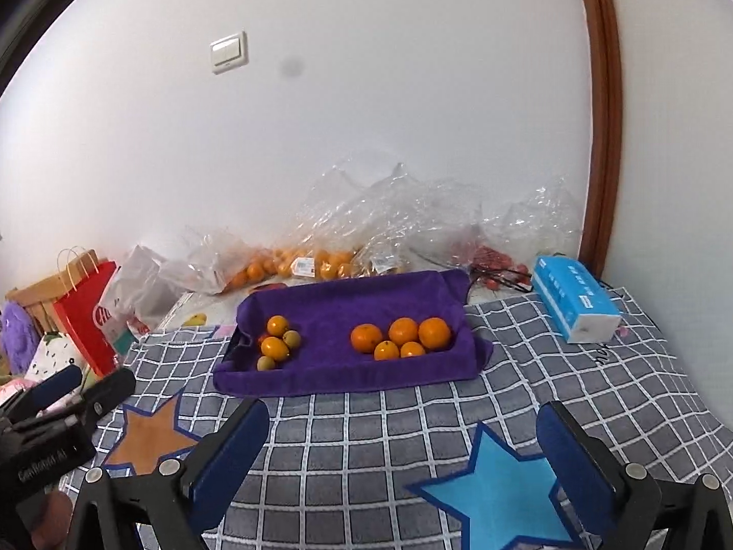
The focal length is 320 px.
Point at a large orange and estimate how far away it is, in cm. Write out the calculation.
Position in the image: (435, 333)
Edge pixels: (419, 337), (450, 330)
Size in the image = √((450 - 419)² + (337 - 330)²) = 32 px
Physical size ≈ 4.1 cm
Depth = focal length × physical size / size in the image = 320 × 4.1 / 32 = 41.0 cm
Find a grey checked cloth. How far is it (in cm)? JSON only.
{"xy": [324, 538], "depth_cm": 21.8}
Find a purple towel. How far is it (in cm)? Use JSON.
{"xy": [324, 312], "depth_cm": 50.4}
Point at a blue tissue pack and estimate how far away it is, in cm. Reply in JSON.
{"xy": [585, 316], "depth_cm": 37.0}
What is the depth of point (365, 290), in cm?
52.8
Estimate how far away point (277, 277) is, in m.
0.629
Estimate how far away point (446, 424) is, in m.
0.321
